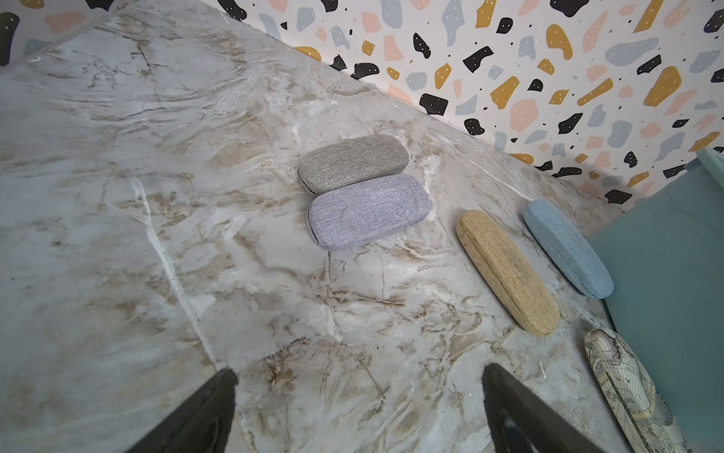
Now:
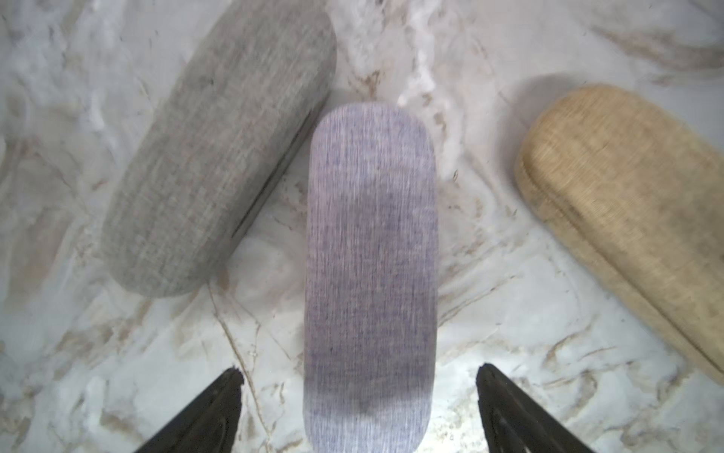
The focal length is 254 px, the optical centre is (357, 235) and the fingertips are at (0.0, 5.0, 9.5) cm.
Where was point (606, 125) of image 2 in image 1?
[483, 219]
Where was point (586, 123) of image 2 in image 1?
[478, 216]
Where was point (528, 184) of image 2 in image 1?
[460, 228]
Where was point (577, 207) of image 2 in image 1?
[475, 237]
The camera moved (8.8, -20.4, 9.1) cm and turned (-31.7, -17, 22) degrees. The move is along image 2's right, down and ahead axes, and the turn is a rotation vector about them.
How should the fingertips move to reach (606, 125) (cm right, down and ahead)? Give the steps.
In image 1: (483, 219)
Lens distortion: small
Without the rotation = (483, 219) rotated by (31.7, 17, -22) degrees = (604, -80)
Parallax in y = -80 - 125 = -205 px
Pixels from centre = -80 - 235 = -315 px
Depth = (focal length * move down - pixels from centre * move ahead) / parallax = (254 * (-20.4) - (-315) * 9.1) / (-205) = (-5181.6 - (-2866.5)) / (-205) = -2315.1 / (-205) = 11.3 cm
Right of the camera ~ 11.1 cm
Down from the camera ~ -4.6 cm
Offset = (right, down, depth) - fingertips = (11.1, -4.6, 11.3) - (0.0, 5.0, 9.5) = (11.1, -9.6, 1.8) cm
Between the fingers? no
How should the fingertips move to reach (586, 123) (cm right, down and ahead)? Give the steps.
In image 1: (478, 216)
Lens distortion: small
Without the rotation = (478, 216) rotated by (31.7, 17, -22) degrees = (594, -81)
Parallax in y = -81 - 123 = -204 px
Pixels from centre = -81 - 235 = -316 px
Depth = (focal length * move down - pixels from centre * move ahead) / parallax = (254 * (-20.4) - (-316) * 9.1) / (-204) = (-5181.6 - (-2875.6)) / (-204) = -2306 / (-204) = 11.3 cm
Right of the camera ~ 10.2 cm
Down from the camera ~ -4.7 cm
Offset = (right, down, depth) - fingertips = (10.2, -4.7, 11.3) - (0.0, 5.0, 9.5) = (10.2, -9.7, 1.8) cm
Between the fingers? no
